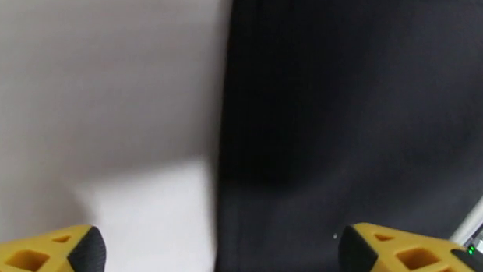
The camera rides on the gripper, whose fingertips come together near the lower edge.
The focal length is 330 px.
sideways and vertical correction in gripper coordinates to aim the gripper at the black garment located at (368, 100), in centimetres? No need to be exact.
right 6 centimetres, then up 3 centimetres

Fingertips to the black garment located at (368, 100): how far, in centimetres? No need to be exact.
approx. 8 centimetres

